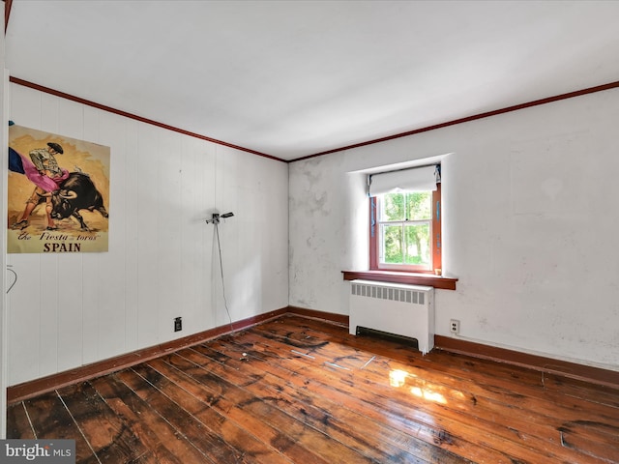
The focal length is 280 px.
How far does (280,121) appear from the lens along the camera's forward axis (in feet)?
9.72

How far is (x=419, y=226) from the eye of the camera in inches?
139

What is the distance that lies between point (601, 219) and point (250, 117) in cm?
325

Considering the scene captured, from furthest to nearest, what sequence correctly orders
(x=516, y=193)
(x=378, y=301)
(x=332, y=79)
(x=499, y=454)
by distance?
(x=378, y=301) > (x=516, y=193) > (x=332, y=79) > (x=499, y=454)

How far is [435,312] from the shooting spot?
10.3 feet

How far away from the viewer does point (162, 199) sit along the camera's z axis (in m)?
3.01

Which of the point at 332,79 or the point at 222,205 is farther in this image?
the point at 222,205

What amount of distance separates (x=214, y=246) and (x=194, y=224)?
368mm

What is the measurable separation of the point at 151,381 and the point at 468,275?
3.16 metres

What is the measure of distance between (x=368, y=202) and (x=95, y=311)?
3.33m

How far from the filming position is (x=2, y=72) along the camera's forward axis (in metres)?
1.06

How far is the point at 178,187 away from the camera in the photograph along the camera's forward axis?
124 inches

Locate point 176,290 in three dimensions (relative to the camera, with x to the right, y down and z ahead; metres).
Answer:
(-1.47, 0.65, 3.11)

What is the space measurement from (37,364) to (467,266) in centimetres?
393

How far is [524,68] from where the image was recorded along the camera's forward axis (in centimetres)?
206

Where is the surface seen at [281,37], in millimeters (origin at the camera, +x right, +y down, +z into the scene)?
(-169, -1193, 1723)

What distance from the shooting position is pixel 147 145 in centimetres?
289

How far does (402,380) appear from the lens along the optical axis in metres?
2.39

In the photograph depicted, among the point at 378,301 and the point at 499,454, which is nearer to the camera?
the point at 499,454

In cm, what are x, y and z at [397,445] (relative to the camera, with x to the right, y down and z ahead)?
(52, 125, 164)

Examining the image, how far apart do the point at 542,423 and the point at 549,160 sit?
2125mm

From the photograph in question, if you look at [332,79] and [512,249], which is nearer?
[332,79]

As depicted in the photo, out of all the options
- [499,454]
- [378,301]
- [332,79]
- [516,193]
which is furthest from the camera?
[378,301]
